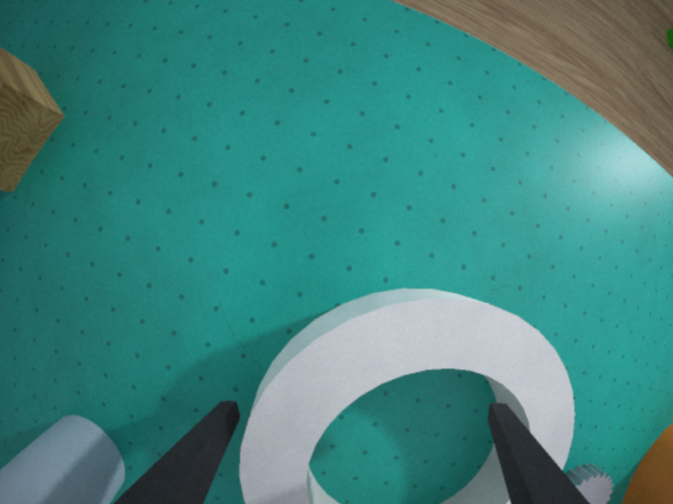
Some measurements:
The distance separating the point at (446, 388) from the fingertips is forty millimetres.
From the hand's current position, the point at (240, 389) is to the left.
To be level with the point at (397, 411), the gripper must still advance twenty millimetres.
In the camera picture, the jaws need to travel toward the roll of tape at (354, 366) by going up.
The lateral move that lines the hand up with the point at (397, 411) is eleven millimetres right.
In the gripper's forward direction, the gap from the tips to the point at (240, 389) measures ten millimetres.
